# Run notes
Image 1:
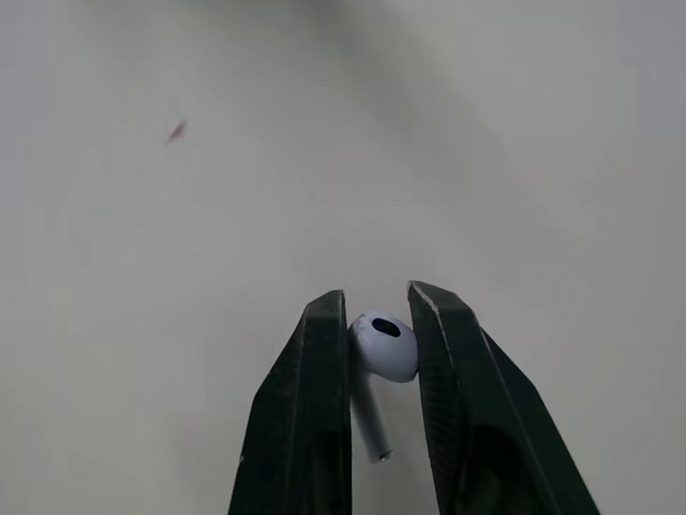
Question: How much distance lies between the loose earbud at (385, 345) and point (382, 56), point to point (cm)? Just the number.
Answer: 13.5

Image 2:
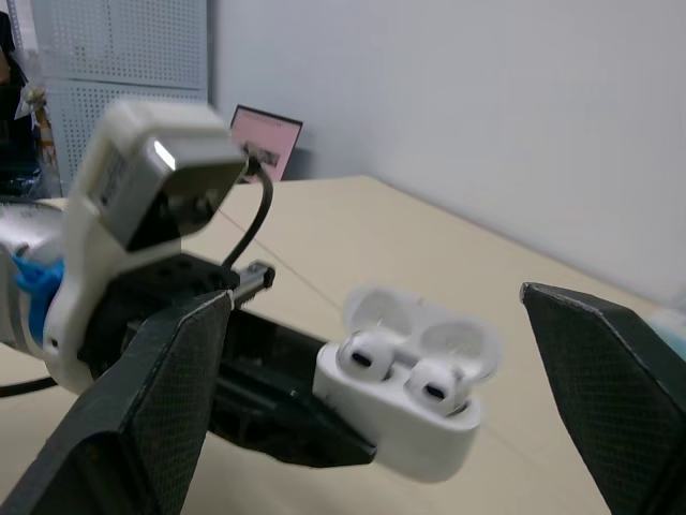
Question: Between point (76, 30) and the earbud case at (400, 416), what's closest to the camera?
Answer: earbud case at (400, 416)

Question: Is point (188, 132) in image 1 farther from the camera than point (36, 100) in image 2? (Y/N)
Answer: N.

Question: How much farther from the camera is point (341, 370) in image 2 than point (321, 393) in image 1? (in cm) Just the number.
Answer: 5.9

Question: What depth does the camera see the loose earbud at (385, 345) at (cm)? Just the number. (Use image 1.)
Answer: 8.3

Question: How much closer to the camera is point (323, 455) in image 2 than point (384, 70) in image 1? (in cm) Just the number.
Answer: 4.6

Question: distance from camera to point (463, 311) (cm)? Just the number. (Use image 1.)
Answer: 7.8

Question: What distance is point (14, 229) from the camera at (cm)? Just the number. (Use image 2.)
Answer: 16.7

